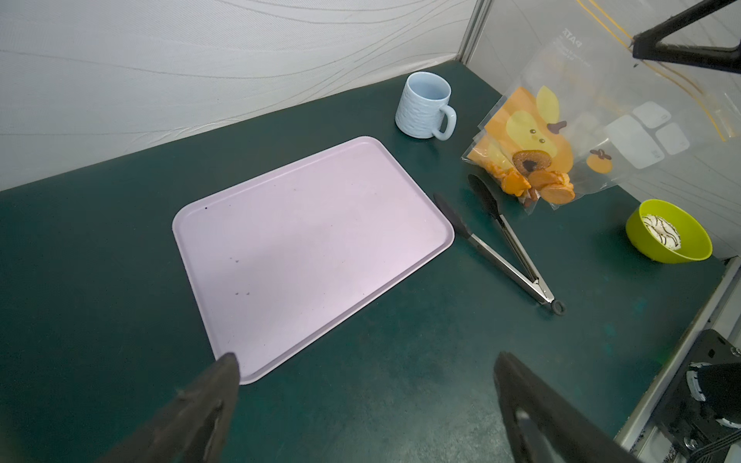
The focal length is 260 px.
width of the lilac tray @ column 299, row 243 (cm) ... 27
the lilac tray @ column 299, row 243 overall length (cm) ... 39
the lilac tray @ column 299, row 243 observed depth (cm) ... 40
